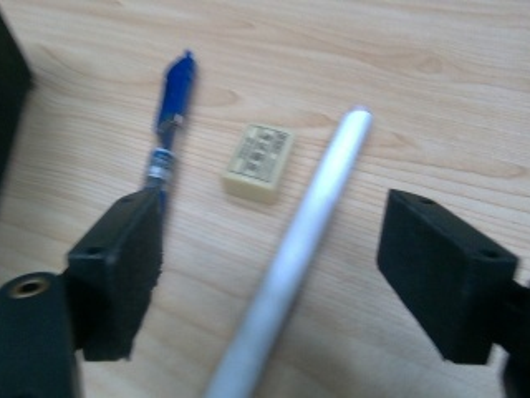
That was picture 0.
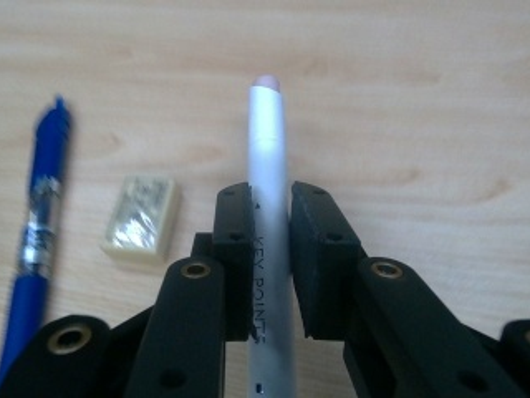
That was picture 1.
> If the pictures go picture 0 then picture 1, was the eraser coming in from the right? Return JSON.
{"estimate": "yes"}
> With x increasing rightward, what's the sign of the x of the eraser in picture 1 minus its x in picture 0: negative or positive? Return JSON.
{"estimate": "negative"}
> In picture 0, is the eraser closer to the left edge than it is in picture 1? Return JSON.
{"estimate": "no"}
